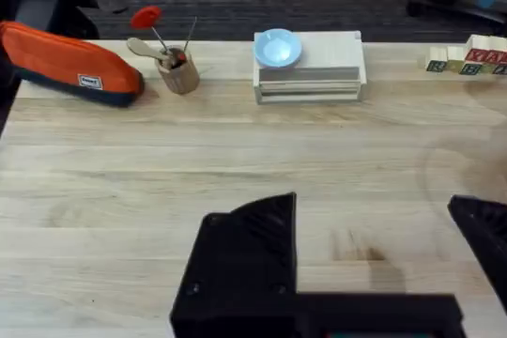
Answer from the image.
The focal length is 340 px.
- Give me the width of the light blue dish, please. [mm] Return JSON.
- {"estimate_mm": 79}
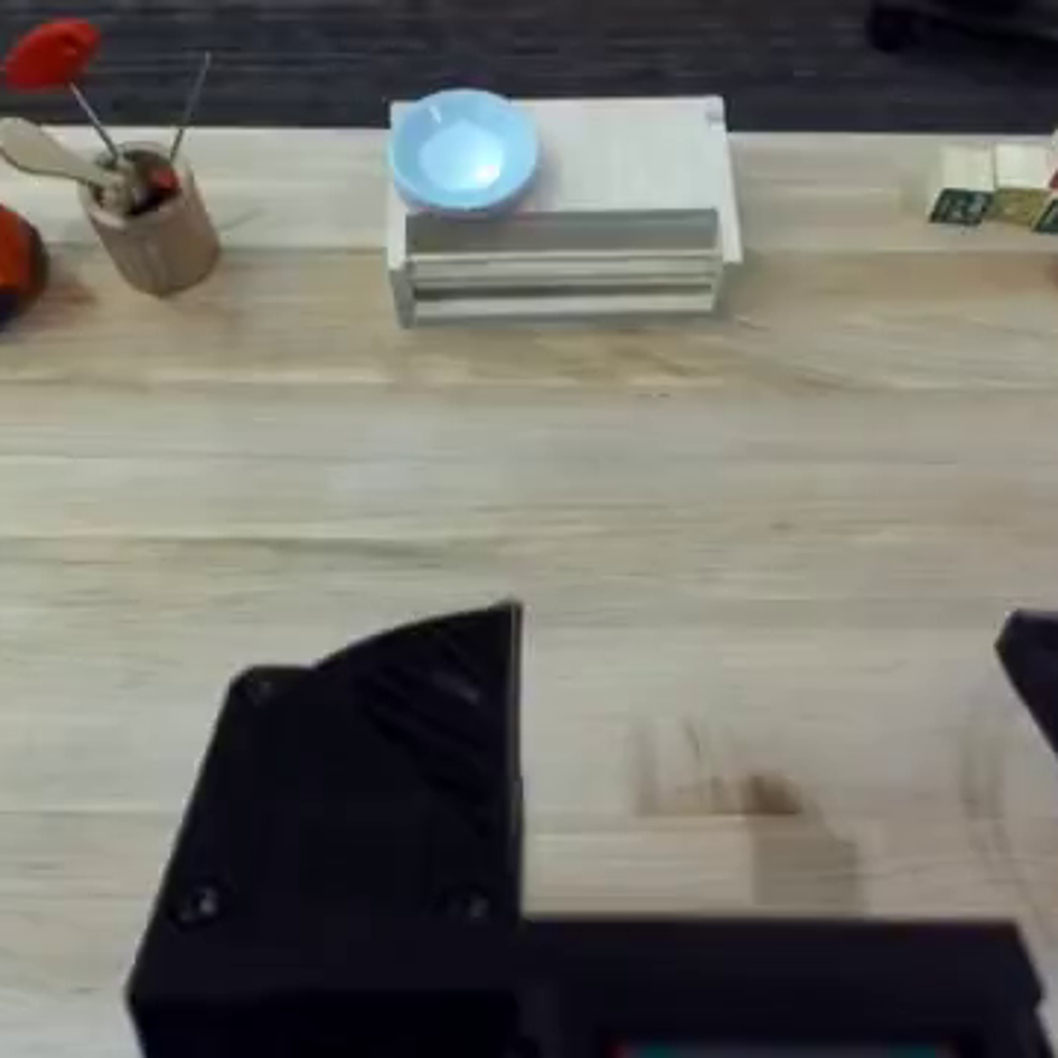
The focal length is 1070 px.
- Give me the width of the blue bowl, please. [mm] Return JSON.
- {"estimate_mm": 79}
